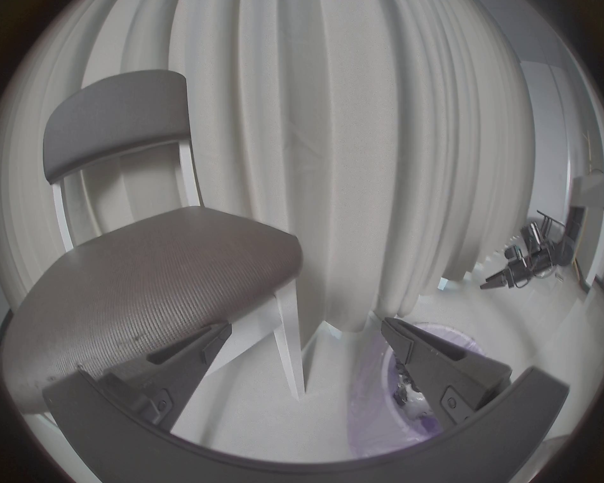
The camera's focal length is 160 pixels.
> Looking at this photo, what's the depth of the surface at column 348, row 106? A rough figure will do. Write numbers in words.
Eleven inches.
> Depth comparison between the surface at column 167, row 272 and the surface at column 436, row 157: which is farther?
The surface at column 436, row 157.
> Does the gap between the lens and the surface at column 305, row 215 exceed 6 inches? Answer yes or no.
Yes.
